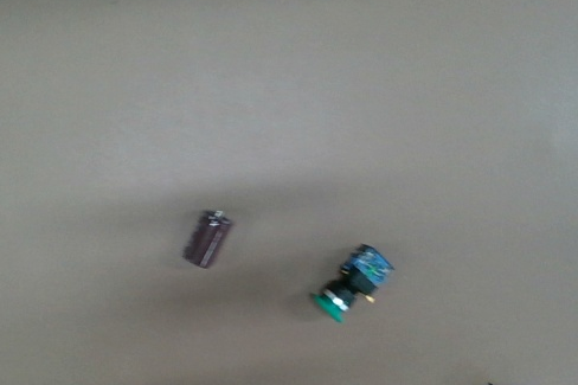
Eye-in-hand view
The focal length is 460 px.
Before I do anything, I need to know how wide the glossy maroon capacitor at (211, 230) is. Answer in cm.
2.9 cm.

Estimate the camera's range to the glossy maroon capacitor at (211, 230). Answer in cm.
43.6 cm.

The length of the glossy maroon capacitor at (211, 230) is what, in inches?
2.2 in.

